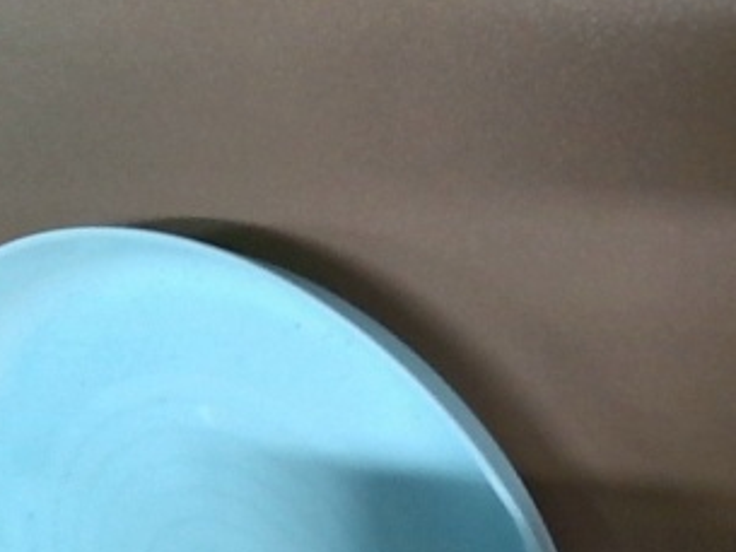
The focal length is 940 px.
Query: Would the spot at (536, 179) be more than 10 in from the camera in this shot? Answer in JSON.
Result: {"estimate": false}
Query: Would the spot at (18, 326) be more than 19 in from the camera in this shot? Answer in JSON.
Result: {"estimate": false}
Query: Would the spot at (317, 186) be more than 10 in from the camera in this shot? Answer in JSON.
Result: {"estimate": false}
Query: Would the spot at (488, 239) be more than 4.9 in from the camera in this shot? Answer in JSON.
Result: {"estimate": true}
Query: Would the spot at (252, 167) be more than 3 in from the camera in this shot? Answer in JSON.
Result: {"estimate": true}
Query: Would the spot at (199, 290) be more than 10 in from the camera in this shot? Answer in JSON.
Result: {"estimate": false}
